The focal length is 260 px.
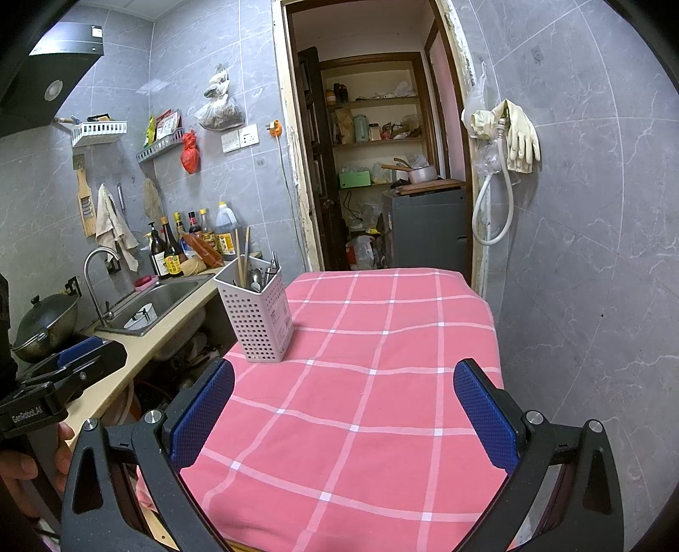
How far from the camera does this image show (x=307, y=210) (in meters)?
1.02

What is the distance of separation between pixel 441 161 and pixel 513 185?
1.24 m

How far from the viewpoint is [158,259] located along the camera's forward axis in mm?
942

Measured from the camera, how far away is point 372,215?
2.20 metres

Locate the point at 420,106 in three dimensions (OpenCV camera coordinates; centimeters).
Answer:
(67.0, -150.8, 174.1)

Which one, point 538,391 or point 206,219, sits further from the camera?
point 206,219

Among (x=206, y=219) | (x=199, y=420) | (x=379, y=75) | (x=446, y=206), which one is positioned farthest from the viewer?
(x=379, y=75)

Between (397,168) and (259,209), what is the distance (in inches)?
40.91

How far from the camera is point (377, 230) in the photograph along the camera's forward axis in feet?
6.57

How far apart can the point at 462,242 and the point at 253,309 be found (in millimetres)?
1287

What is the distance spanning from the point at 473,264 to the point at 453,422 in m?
0.94

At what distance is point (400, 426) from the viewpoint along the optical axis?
0.28 meters

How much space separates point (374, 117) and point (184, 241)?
1868mm

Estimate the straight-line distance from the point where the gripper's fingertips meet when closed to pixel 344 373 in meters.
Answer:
0.27

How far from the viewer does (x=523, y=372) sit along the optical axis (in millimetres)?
801

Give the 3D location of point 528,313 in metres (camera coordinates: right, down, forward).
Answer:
(0.692, 0.099, 0.780)

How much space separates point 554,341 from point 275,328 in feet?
2.62

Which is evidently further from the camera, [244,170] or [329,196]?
[329,196]

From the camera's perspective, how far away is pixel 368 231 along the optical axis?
2221mm

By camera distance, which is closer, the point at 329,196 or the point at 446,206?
the point at 446,206

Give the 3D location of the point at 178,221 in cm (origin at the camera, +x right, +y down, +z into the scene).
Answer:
(-76.5, -30.4, 103.6)

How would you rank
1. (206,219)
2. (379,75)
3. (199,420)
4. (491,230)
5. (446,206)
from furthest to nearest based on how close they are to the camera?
(379,75) > (446,206) > (206,219) > (491,230) > (199,420)

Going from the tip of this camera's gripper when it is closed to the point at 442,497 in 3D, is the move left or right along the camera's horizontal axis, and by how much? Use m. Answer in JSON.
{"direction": "right", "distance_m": 0.100}

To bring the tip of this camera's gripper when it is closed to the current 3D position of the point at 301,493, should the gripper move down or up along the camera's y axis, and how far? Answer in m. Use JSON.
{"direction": "down", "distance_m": 0.169}

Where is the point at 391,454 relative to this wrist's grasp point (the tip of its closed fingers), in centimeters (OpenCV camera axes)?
(5.5, 15.1, 11.6)

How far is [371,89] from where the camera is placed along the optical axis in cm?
179.8

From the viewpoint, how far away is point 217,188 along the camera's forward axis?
1005 millimetres
